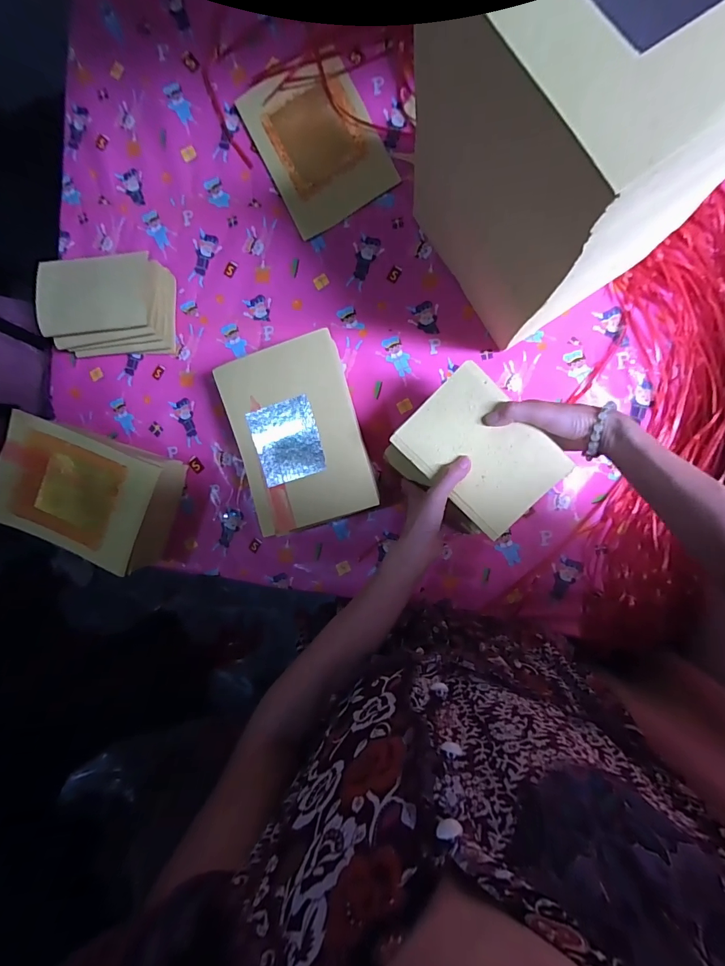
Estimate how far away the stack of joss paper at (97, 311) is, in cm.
59.9
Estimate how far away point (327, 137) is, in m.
0.580
